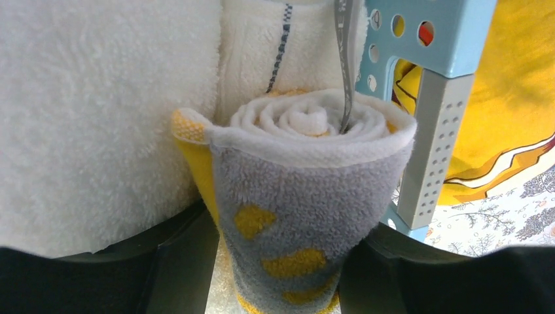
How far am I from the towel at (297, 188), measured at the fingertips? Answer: 7.9 cm.
